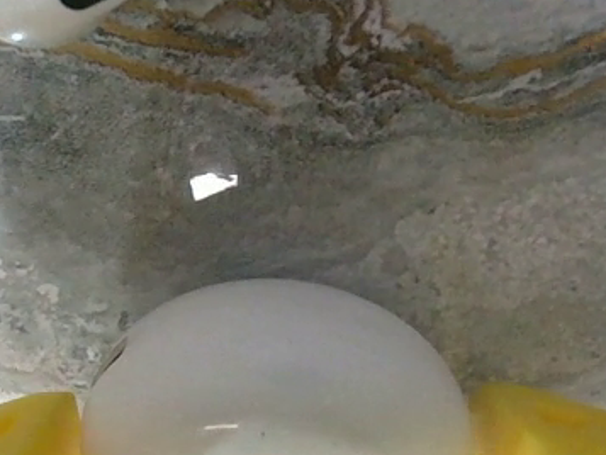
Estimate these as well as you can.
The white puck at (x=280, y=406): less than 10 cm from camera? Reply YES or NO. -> YES
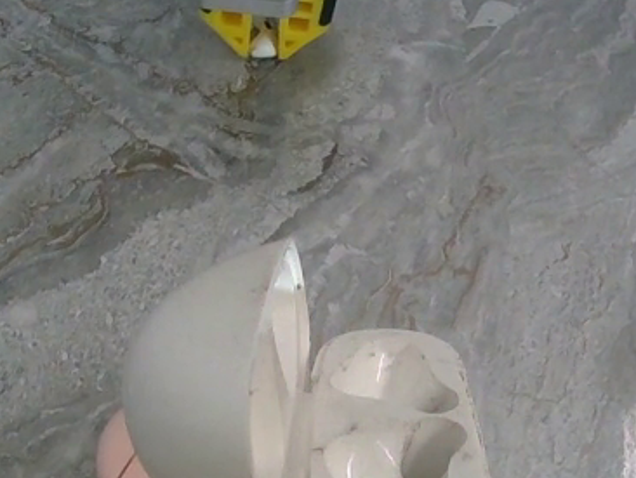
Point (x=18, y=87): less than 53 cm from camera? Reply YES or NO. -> YES
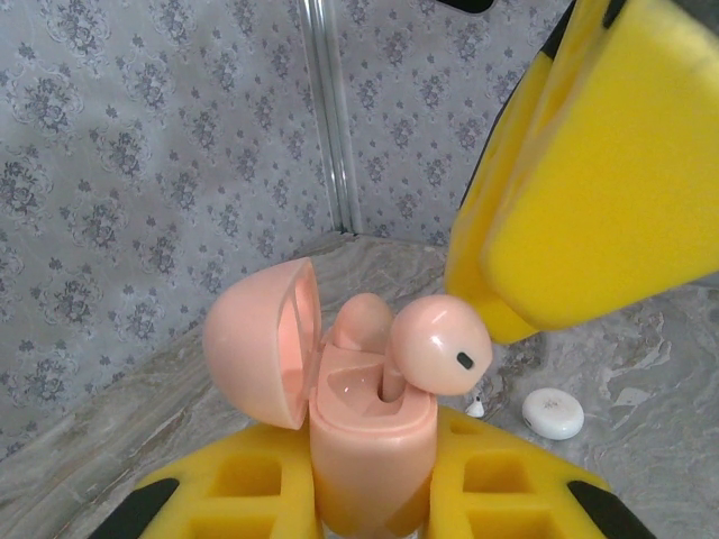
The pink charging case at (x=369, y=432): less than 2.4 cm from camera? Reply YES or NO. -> NO
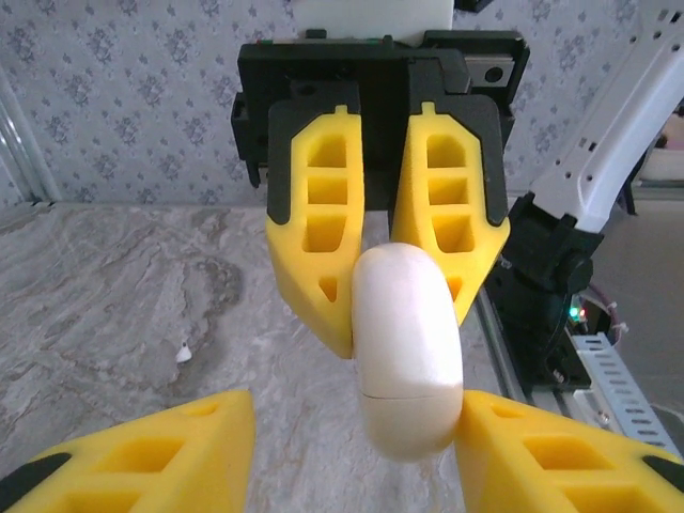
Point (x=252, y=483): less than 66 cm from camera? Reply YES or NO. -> YES
